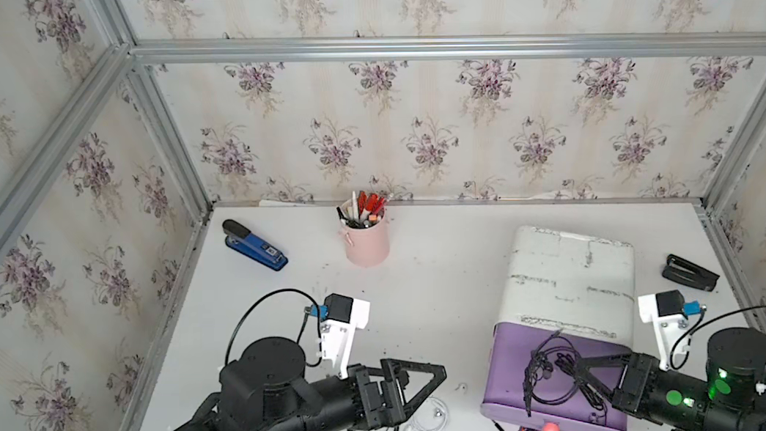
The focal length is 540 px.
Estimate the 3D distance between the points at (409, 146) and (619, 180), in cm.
49.4
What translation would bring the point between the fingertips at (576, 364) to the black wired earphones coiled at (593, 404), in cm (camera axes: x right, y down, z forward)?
5.4, 8.2, 11.6
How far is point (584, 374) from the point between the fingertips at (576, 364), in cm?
2.0
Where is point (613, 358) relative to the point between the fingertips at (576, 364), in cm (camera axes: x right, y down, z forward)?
3.2, -1.5, -3.8
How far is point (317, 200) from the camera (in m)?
1.262
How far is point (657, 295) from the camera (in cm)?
61.4
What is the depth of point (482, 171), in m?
1.214
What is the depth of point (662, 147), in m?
1.173
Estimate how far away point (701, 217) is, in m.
1.240
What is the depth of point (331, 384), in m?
0.560
